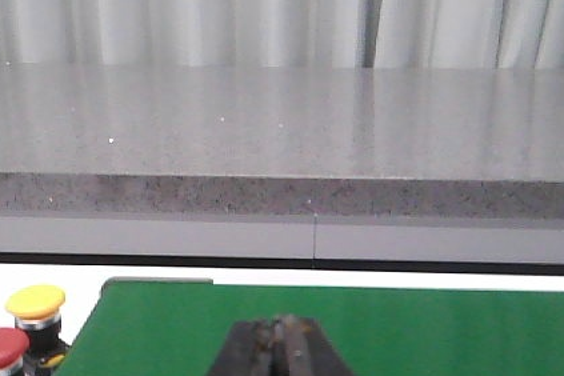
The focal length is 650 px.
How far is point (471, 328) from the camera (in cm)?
40.9
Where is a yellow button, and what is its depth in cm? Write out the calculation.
Pixel: (38, 302)
Edge pixels: (7, 302), (63, 302)
Apparent span = 63 - 7 = 56 px
Real span ≈ 3.6 cm
Distance from the camera = focal length × real span / apparent span = 650 × 3.6 / 56 = 41.8 cm
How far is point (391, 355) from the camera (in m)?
0.383
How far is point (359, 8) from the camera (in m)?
1.079
